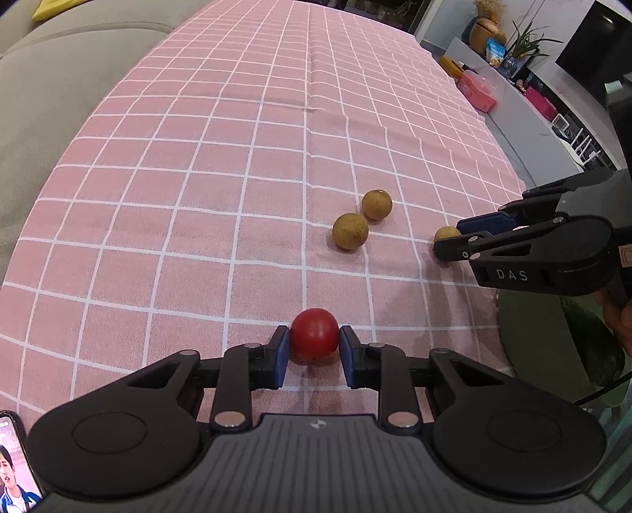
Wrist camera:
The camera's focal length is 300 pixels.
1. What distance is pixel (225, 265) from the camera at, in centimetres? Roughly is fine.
18 cm
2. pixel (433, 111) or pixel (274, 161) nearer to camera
pixel (274, 161)
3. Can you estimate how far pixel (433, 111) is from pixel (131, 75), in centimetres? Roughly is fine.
44 cm
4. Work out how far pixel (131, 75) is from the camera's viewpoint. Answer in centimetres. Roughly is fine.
26 cm
